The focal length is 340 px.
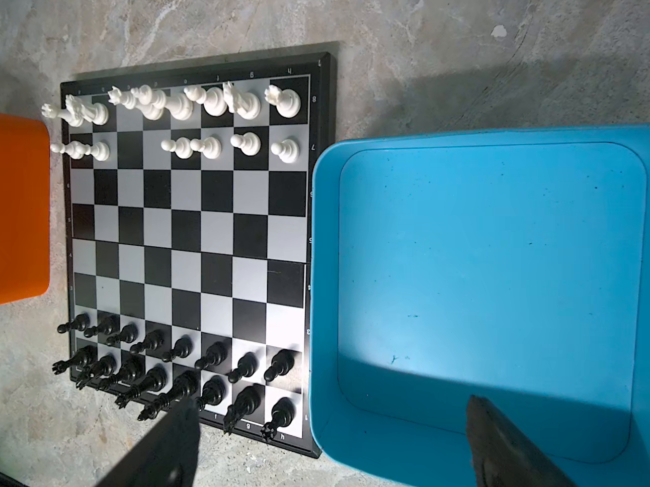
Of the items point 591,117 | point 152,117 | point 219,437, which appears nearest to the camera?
point 591,117

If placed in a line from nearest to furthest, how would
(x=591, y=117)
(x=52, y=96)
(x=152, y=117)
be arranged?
(x=591, y=117)
(x=152, y=117)
(x=52, y=96)

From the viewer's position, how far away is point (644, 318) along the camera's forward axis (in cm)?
19.0

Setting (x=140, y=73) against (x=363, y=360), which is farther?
(x=140, y=73)

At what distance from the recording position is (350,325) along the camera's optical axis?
261 millimetres

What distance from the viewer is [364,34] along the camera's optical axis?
23.6cm

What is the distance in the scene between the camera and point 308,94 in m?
0.239

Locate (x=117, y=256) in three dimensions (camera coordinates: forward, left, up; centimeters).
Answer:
(32.3, 19.4, -1.0)

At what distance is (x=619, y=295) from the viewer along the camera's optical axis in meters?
0.199

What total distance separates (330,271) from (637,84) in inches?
8.21

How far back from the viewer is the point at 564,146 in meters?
0.200

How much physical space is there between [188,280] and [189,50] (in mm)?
187

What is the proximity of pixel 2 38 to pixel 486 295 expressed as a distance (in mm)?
552

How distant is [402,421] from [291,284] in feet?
0.403

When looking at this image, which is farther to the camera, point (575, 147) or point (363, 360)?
point (363, 360)

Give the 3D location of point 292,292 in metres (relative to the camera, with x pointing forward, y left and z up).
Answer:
(0.262, 0.024, -0.035)

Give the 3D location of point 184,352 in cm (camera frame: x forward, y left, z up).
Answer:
(29.5, 11.8, -8.5)

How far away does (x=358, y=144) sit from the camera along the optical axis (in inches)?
7.78

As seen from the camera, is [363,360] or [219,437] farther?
[219,437]

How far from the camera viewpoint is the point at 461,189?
0.223 metres

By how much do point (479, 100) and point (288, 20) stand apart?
154 mm

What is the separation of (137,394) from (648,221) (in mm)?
377

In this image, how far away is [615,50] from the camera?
18.7 centimetres
